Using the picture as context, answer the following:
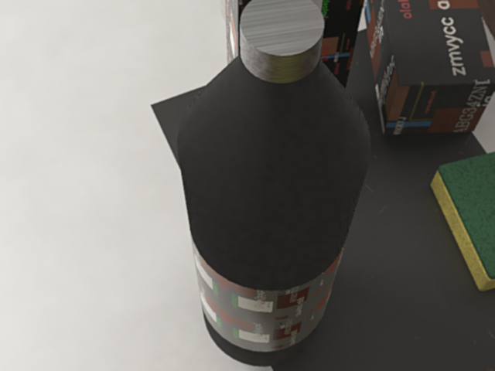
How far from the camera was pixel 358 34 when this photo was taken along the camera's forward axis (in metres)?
0.654

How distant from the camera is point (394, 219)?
0.564 m

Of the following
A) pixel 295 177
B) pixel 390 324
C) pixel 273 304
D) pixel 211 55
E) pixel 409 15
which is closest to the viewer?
pixel 295 177

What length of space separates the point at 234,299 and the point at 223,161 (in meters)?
0.125

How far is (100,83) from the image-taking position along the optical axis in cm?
62.7

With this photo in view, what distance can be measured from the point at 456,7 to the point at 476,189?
0.498 ft

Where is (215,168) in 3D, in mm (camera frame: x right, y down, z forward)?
(-13, -7, 299)

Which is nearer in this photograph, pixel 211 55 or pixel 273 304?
pixel 273 304

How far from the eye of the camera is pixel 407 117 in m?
0.580

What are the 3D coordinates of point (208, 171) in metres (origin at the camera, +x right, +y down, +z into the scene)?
(-0.016, -0.006, 0.302)

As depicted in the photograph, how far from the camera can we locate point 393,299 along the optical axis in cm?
53.2

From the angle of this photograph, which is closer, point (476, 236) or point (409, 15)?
point (476, 236)

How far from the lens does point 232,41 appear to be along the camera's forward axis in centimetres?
48.2

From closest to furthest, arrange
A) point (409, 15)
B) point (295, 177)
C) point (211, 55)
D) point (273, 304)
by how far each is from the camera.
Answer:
point (295, 177), point (273, 304), point (409, 15), point (211, 55)

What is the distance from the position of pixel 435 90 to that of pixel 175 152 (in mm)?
214

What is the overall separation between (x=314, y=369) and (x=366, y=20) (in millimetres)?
324

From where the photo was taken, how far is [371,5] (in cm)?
62.9

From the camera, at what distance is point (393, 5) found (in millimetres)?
579

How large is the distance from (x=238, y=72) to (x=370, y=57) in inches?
15.27

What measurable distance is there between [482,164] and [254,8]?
0.348 meters

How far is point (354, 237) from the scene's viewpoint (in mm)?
556

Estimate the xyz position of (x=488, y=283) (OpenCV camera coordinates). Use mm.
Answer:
(175, 71, 520)

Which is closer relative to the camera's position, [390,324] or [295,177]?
[295,177]
